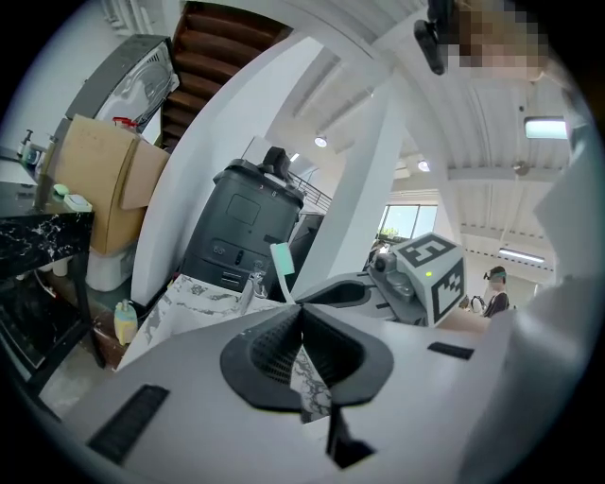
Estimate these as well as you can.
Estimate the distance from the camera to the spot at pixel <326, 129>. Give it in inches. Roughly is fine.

179 inches.

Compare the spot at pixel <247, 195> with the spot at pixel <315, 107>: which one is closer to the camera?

The spot at pixel <247, 195>.

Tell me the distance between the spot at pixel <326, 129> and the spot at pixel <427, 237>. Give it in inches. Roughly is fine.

239 inches.

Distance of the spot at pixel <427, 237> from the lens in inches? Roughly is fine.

5 inches.

